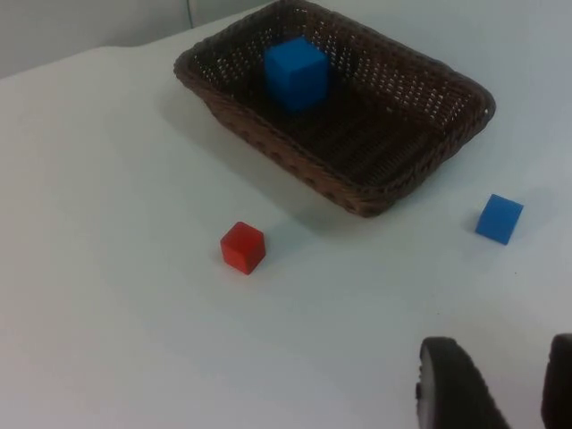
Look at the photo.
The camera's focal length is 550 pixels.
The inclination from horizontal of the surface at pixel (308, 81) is 90 deg.
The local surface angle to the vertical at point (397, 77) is 14 deg.
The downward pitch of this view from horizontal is 49 deg.
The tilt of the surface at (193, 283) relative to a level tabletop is 0 deg.
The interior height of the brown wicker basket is 0.060m.
